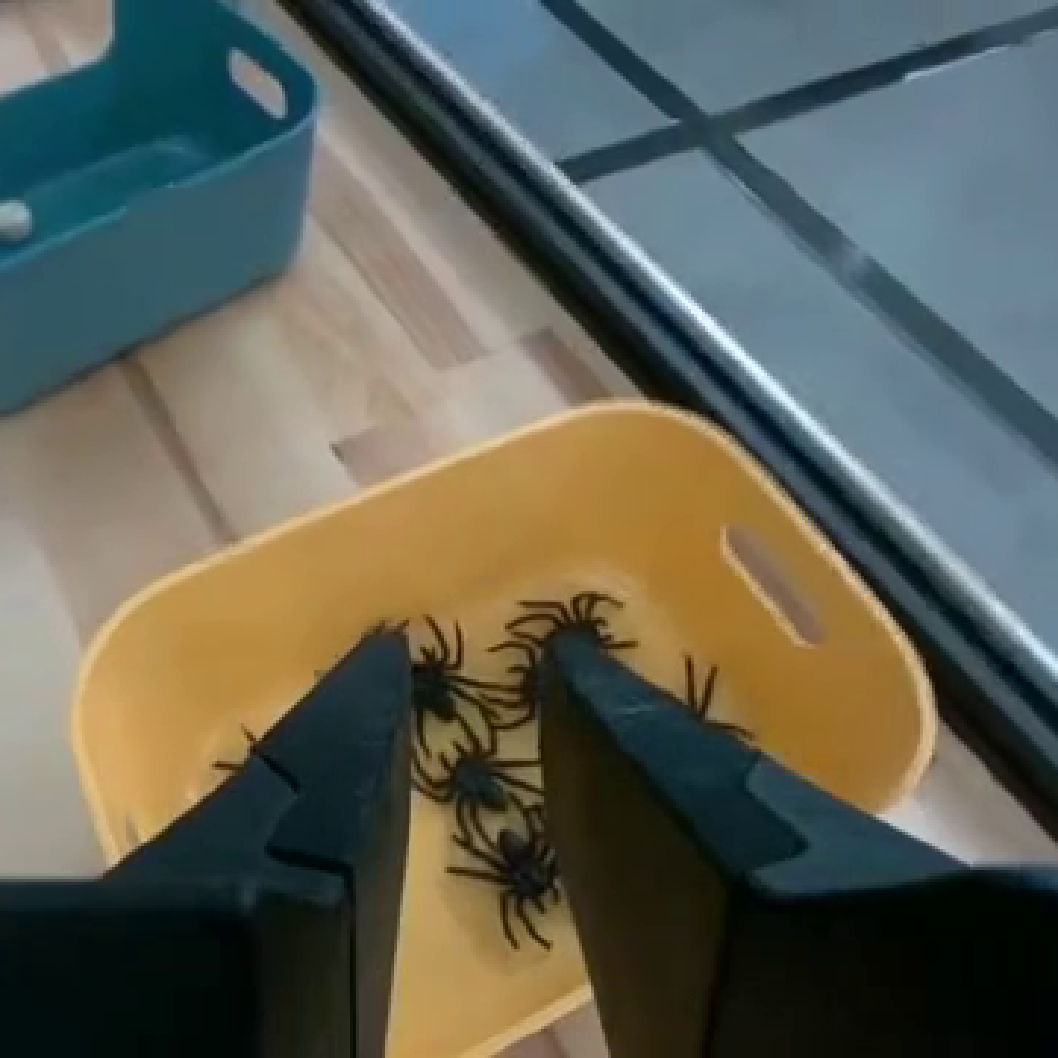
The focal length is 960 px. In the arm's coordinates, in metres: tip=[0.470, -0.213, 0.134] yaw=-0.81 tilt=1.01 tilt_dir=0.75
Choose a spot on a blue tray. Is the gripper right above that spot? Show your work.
Blue tray: pixel (45, 192)
Where the gripper would land: (442, 950)
Error right in the picture: about -0.135 m
Error up in the picture: about 0.243 m
Picture right, in the arm's axes = (cos(yaw), sin(yaw)) = (cos(-0.81), sin(-0.81)) = (0.689, -0.724)
Picture up, in the arm's axes = (-sin(yaw), cos(yaw)) = (0.724, 0.689)
Move = error right * picture right + error up * picture up = -0.135 * (0.689, -0.724) + 0.243 * (0.724, 0.689) = (0.083, 0.265) m
Target = tip + move = (0.470, -0.213) + (0.083, 0.265) = (0.553, 0.052) m
Length of the move = sqrt(0.083^2 + 0.265^2) = 0.278 m
Lined up (within 0.02 m)? 0.278 >= 0.02, so no
